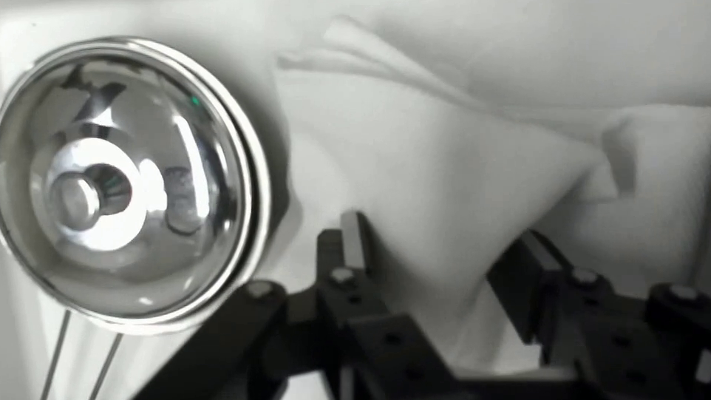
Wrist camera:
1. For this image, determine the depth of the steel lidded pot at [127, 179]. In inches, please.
6.5 inches.
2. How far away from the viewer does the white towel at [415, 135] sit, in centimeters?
15.4 centimeters.
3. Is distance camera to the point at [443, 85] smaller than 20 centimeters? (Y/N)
Y.
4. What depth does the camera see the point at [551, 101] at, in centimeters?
17.4 centimeters.
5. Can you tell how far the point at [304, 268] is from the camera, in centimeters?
20.0 centimeters.
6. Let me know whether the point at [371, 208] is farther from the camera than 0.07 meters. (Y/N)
Y.
